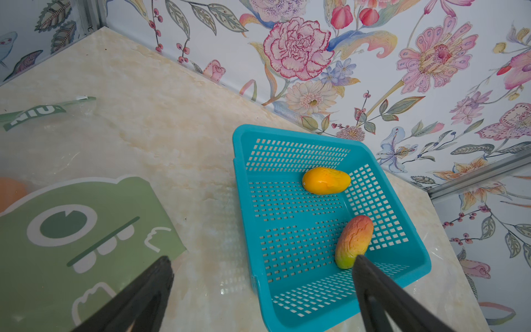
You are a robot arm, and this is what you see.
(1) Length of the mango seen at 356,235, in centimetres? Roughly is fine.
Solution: I'd put the mango seen at 356,235 at 11cm.
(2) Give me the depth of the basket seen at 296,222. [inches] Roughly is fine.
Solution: The basket seen at 296,222 sits about 15in away.
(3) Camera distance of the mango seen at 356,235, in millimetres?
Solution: About 357mm from the camera.
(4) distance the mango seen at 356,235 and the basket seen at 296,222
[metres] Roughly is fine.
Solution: My estimate is 0.12m.
